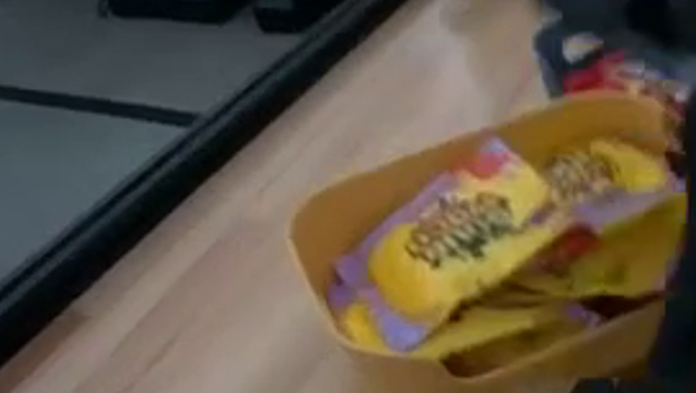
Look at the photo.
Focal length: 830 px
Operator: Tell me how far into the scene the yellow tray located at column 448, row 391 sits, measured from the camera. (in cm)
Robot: 25.7 cm
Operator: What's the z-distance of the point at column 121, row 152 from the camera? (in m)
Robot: 2.290 m
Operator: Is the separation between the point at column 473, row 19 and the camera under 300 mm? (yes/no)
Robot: no
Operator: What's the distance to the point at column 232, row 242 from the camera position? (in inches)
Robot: 16.3 in
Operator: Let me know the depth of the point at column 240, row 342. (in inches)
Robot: 14.0 in
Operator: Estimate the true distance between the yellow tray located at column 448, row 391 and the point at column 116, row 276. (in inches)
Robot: 8.2 in
